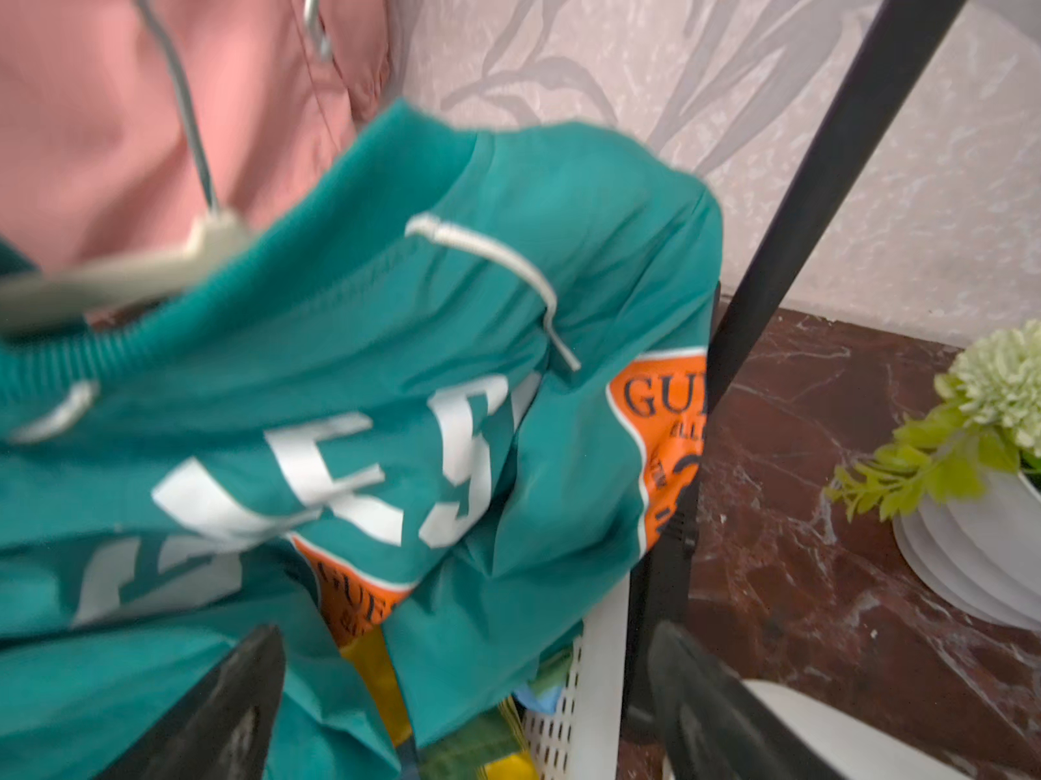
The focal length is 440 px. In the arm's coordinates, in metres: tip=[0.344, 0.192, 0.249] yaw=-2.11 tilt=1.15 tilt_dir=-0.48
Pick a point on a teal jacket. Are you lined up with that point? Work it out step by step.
Teal jacket: pixel (341, 450)
Where the gripper would land if lowered straight down: (500, 707)
Offset right in the image ≈ -0.044 m
Offset up in the image ≈ 0.055 m
Image right, in the arm's axes = (cos(yaw), sin(yaw)) = (cos(-2.11), sin(-2.11)) = (-0.513, -0.858)
Image up, in the arm's axes = (-sin(yaw), cos(yaw)) = (0.858, -0.513)
Move = offset right * image right + offset up * image up = -0.044 * (-0.513, -0.858) + 0.055 * (0.858, -0.513) = (0.070, 0.010) m
Goal = tip + move = (0.344, 0.192) + (0.070, 0.010) = (0.414, 0.202) m
Distance to move = sqrt(0.070^2 + 0.010^2) = 0.071 m
Lined up (within 0.02 m)? 0.071 >= 0.02, so no
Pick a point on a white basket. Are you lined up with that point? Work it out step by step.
White basket: pixel (575, 740)
Where the gripper would land if lowered straight down: (500, 707)
Offset right in the image ≈ 0.031 m
Offset up in the image ≈ -0.009 m
Image right, in the arm's axes = (cos(yaw), sin(yaw)) = (cos(-2.11), sin(-2.11)) = (-0.513, -0.858)
Image up, in the arm's axes = (-sin(yaw), cos(yaw)) = (0.858, -0.513)
Move = offset right * image right + offset up * image up = 0.031 * (-0.513, -0.858) + (-0.009) * (0.858, -0.513) = (-0.024, -0.022) m
Goal = tip + move = (0.344, 0.192) + (-0.024, -0.022) = (0.320, 0.170) m
Distance to move = sqrt((-0.024)^2 + (-0.022)^2) = 0.033 m
Lined up (within 0.02 m)? 0.033 >= 0.02, so no
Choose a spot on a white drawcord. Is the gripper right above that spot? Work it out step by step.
White drawcord: pixel (445, 234)
Where the gripper would land if lowered straight down: (500, 707)
Offset right in the image ≈ -0.003 m
Offset up in the image ≈ 0.095 m
Image right, in the arm's axes = (cos(yaw), sin(yaw)) = (cos(-2.11), sin(-2.11)) = (-0.513, -0.858)
Image up, in the arm's axes = (-sin(yaw), cos(yaw)) = (0.858, -0.513)
Move = offset right * image right + offset up * image up = -0.003 * (-0.513, -0.858) + 0.095 * (0.858, -0.513) = (0.083, -0.046) m
Goal = tip + move = (0.344, 0.192) + (0.083, -0.046) = (0.427, 0.146) m
Distance to move = sqrt(0.083^2 + (-0.046)^2) = 0.095 m
Lined up (within 0.02 m)? 0.095 >= 0.02, so no
